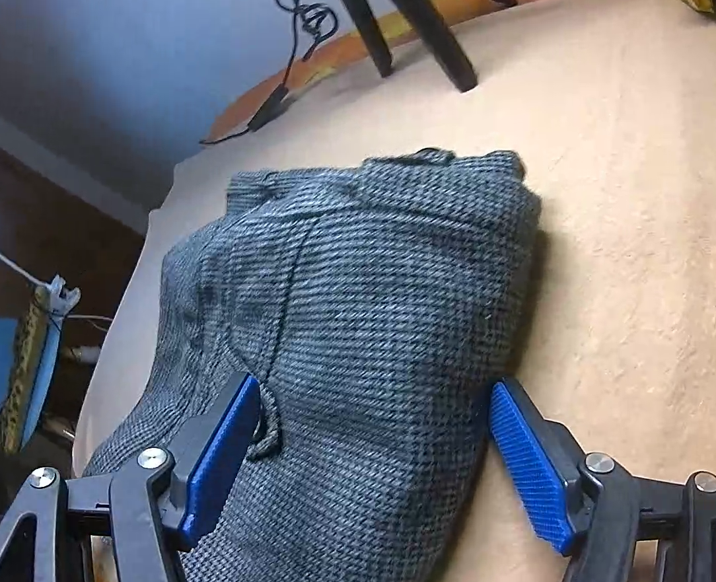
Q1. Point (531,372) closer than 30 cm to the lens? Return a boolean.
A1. true

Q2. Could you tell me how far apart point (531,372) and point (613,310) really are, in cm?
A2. That's roughly 3.4 cm.

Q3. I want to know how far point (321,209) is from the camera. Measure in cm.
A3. Looks like 13.7 cm.

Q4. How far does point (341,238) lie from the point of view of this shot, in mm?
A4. That's 128 mm.

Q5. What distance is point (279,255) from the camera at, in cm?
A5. I'd estimate 14.5 cm.

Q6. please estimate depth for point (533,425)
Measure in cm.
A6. 8.9 cm or so.

